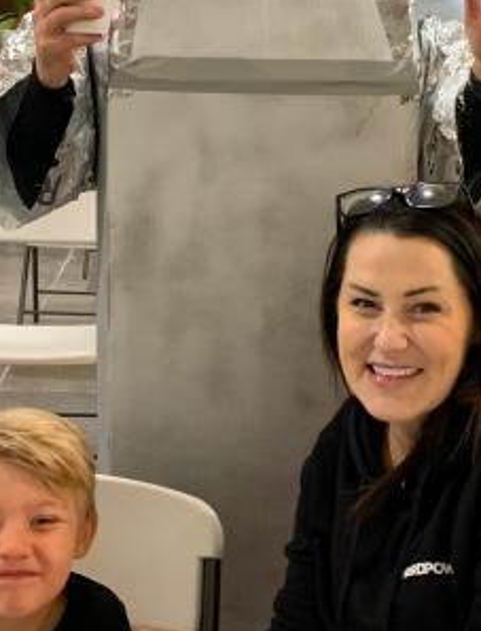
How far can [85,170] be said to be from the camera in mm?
1910

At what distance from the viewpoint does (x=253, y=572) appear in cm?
203

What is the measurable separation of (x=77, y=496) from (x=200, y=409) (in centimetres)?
40

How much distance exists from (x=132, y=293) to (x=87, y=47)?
1.19 ft

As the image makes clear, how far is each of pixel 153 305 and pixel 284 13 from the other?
0.46m

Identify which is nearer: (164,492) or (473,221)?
(473,221)

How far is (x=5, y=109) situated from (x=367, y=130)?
1.70ft

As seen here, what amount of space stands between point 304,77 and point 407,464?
593 millimetres

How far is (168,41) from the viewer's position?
69.1 inches

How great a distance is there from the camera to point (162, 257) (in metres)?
1.85

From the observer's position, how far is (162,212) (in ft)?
6.02

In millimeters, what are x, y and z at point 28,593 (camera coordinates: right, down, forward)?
(-238, 311, 1466)

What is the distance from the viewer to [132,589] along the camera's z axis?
1770mm

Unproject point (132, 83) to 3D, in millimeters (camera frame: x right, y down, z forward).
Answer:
(-152, -326, 1773)

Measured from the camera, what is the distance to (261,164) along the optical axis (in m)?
1.82

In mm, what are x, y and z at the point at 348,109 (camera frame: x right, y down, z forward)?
(153, -293, 1793)

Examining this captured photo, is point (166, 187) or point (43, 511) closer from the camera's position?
point (43, 511)

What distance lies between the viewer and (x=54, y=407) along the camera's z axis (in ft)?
15.1

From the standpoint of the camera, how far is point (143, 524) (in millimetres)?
1753

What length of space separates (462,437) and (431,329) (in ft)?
0.40

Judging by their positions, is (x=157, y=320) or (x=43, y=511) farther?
(x=157, y=320)
